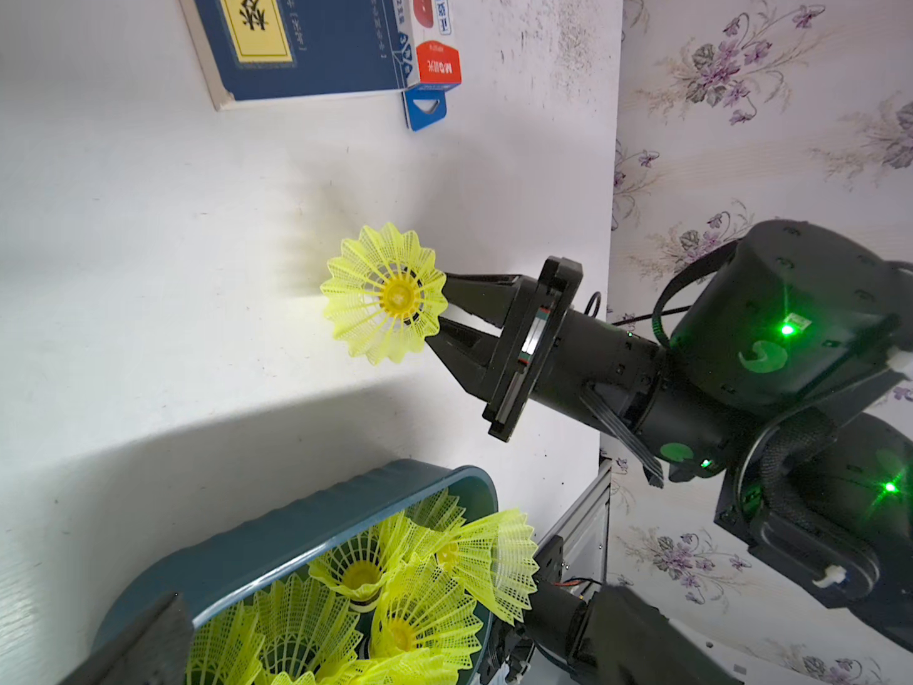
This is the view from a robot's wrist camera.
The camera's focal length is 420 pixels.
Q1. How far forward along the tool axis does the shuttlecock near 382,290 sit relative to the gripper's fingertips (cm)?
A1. 15.3cm.

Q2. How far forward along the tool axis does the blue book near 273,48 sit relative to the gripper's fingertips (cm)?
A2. 17.3cm.

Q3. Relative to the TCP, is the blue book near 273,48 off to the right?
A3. No.

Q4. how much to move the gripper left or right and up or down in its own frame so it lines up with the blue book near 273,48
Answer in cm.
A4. Left by 5.7cm, up by 12.4cm.

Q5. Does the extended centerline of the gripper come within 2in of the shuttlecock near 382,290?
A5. Yes.

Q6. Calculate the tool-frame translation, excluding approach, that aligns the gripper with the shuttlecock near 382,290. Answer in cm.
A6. Left by 0.8cm, up by 2.3cm.

